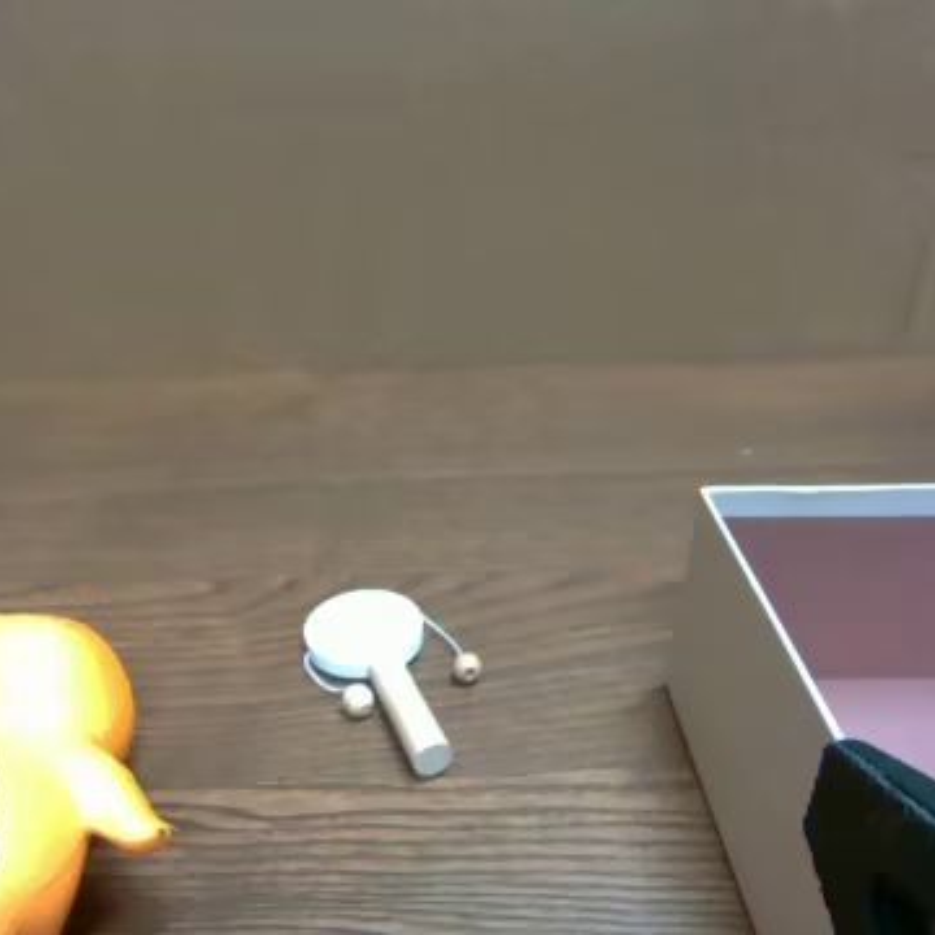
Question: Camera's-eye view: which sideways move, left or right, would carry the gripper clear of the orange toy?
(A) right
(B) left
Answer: (A)

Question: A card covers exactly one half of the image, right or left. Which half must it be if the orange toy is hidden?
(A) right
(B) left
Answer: (B)

